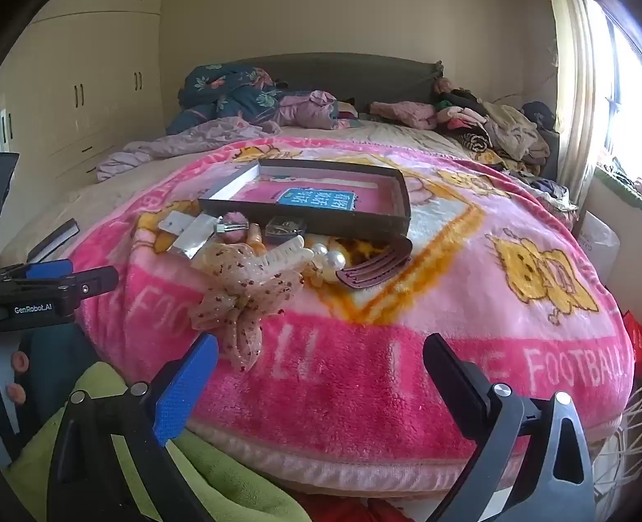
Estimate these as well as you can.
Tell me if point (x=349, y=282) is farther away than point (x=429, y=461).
yes
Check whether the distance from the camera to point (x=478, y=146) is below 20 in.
no
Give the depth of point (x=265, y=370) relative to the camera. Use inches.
7.7 in
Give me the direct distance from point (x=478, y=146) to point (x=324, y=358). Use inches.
69.1 in
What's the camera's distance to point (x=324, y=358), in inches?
7.9 in
